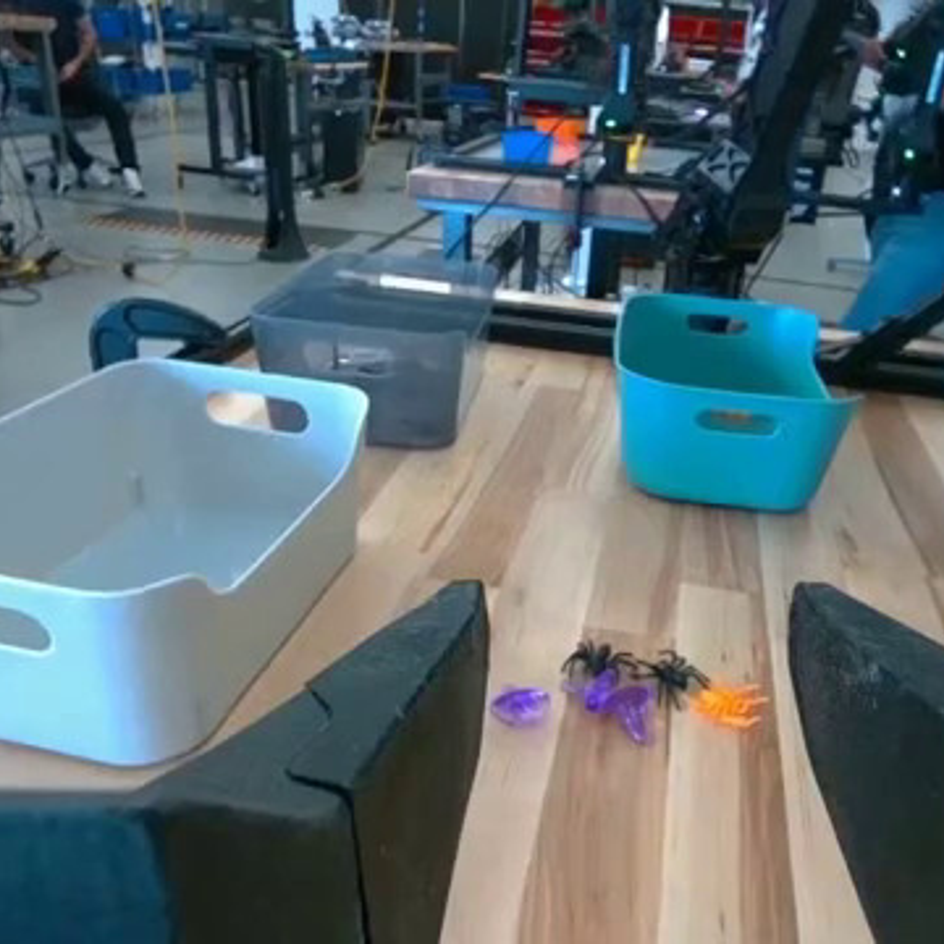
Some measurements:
Q1. what vertical direction in the picture gets the gripper closer to the black spider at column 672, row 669, down or up?
A1. Down.

Q2. Pretend the robot grabs the black spider and brings it to the white bin at column 87, row 562. Does the gripper carry it left or right in the frame?
A2. Left.

Q3. The teal bin at column 735, row 420 won't move. To reach it, does the white bin at column 87, row 562 go up or down in the image?
A3. Up.

Q4. which way from the teal bin at column 735, row 420 is the gripper in the image, left or right?
A4. Left.

